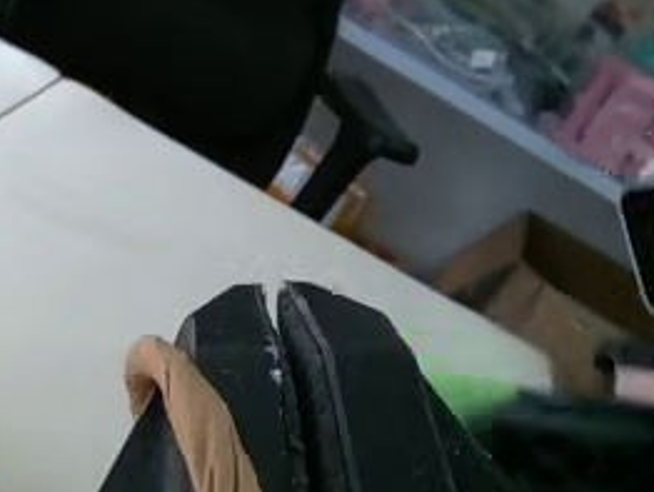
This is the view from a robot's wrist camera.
distance from camera to the spot at (627, 430) (cm)? Digits only.
=> 26.0
In this picture, how far from the camera is the spot at (640, 258) (cm)? Digits only.
=> 28.0
How far do you reckon the spot at (627, 430) is from the spot at (188, 433) (cm)? Digits only.
=> 21.3
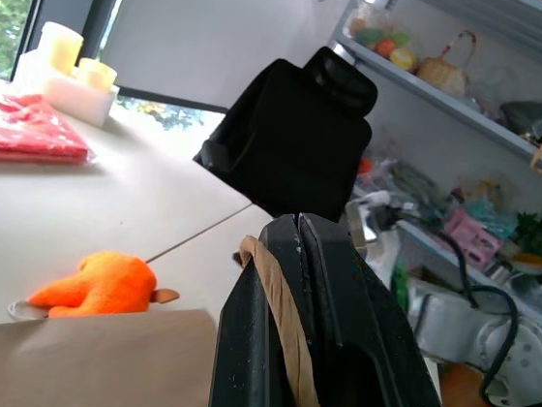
distance from camera to the spot at (114, 92) (cm)? Digits only.
=> 64.8
In this picture, how far from the camera is the spot at (374, 276) (cm)? Digits only.
=> 7.3
How far do you reckon the spot at (374, 276) is from the spot at (194, 280) (cm)? Digits only.
=> 38.9
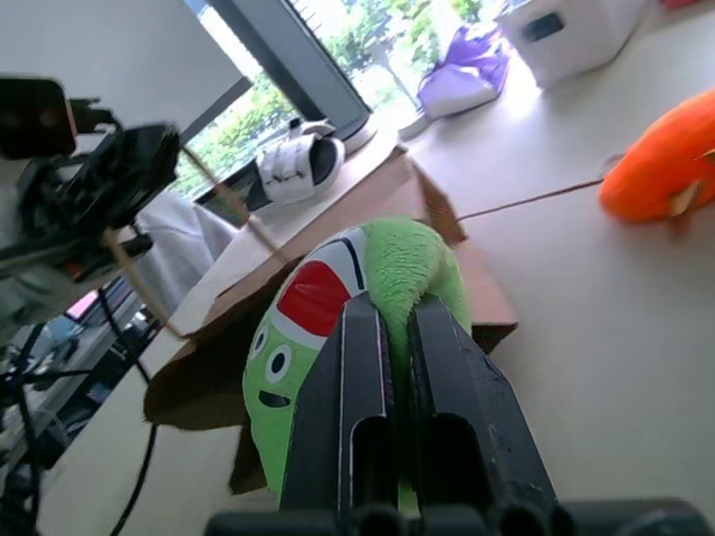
distance from camera to the spot at (579, 121) (cm)? Digits only.
=> 35.7
In this picture, how far from the camera is the spot at (46, 271) (cm)? Digits only.
=> 24.8
How far do you reckon the spot at (46, 271) is from the spot at (678, 384) (cm)? Digits only.
=> 32.1
